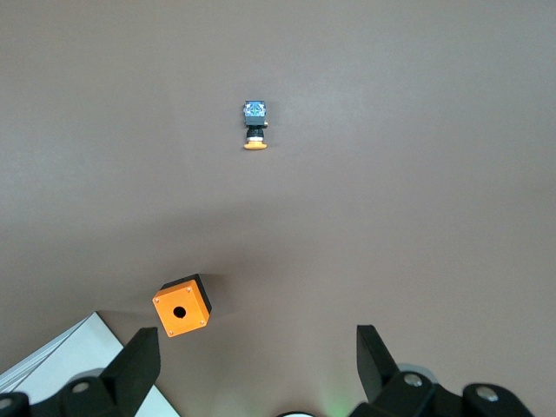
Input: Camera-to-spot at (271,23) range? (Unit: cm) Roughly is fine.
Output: 56 cm
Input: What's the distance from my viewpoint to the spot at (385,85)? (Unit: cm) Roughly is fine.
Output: 58 cm
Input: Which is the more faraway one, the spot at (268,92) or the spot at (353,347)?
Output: The spot at (353,347)
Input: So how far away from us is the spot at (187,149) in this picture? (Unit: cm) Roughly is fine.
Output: 59 cm
